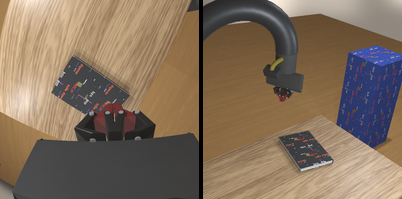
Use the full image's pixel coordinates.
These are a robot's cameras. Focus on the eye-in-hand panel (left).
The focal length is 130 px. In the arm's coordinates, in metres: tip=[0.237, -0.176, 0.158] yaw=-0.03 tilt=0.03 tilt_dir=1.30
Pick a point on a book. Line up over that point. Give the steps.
Book: at (87, 88)
Spot straight below the gripper: (111, 64)
Gap right in the picture ≈ -0.074 m
Gap up in the picture ≈ -0.065 m
Picture right, in the arm's axes = (cos(yaw), sin(yaw)) = (cos(-0.03), sin(-0.03)) = (1.000, -0.030)
Picture up, in the arm's axes = (-sin(yaw), cos(yaw)) = (0.030, 1.000)
Move = gap right * picture right + gap up * picture up = -0.074 * (1.000, -0.030) + (-0.065) * (0.030, 1.000) = (-0.076, -0.063) m
Goal = tip + move = (0.237, -0.176) + (-0.076, -0.063) = (0.161, -0.239) m
Distance to move = sqrt((-0.076)^2 + (-0.063)^2) = 0.099 m
Lined up before moving (within 0.02 m)? 0.099 >= 0.02, so no
